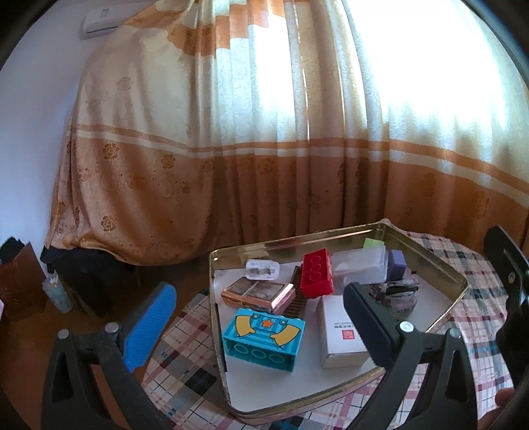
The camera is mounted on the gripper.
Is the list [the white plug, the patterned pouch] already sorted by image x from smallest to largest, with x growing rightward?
Yes.
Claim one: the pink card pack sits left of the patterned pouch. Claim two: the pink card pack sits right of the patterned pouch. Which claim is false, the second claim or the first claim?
The second claim.
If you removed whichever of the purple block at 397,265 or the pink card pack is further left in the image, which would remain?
The purple block.
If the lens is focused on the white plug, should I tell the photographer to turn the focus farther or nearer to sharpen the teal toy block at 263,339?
Nearer.
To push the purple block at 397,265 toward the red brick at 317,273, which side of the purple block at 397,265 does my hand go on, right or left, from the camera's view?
Right.
